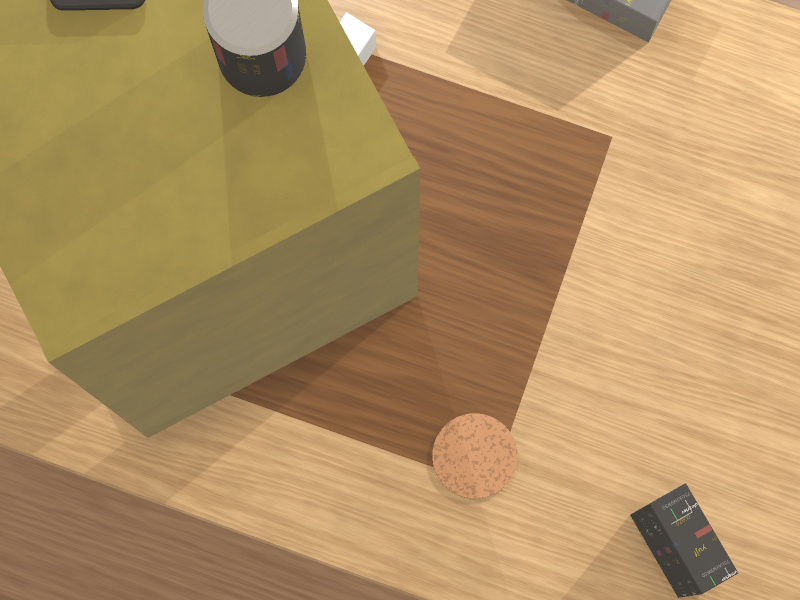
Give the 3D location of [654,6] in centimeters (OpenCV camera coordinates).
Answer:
(25.5, -29.4, 211.6)

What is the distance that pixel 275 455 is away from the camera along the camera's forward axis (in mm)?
2123

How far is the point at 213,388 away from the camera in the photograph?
2041 mm

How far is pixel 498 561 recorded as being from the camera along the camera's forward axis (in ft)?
6.907

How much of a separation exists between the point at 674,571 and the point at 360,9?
2.169ft

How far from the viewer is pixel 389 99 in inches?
85.83

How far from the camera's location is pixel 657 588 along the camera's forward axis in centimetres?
210.0

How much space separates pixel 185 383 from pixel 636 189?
53.1 centimetres

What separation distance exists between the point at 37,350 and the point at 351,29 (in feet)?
1.488

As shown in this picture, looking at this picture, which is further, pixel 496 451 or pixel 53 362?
pixel 496 451

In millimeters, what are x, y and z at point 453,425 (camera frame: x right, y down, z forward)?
(54, 126, 2123)

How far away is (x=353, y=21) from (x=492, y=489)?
1.608 ft

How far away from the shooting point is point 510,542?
2.108 metres

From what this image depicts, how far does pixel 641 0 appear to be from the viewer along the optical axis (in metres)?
2.117

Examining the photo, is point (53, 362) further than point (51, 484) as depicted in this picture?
No

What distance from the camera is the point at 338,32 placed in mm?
1580

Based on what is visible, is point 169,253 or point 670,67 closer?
point 169,253
